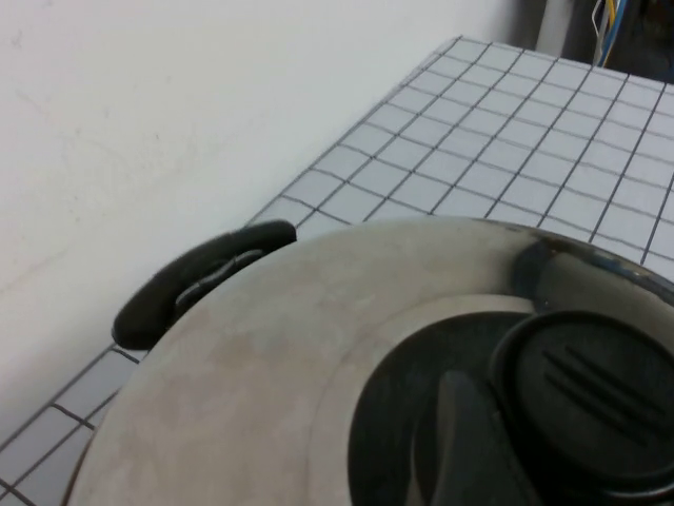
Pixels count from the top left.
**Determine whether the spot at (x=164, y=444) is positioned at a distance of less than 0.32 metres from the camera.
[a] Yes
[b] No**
a

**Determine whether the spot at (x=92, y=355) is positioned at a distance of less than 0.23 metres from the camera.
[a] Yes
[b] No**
b

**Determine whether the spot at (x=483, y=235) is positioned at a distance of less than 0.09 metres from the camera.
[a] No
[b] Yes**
a

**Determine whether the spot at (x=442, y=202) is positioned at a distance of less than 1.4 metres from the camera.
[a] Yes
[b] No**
a

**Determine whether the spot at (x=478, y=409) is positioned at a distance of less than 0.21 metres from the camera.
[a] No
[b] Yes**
b

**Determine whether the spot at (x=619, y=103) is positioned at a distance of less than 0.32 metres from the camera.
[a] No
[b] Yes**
a

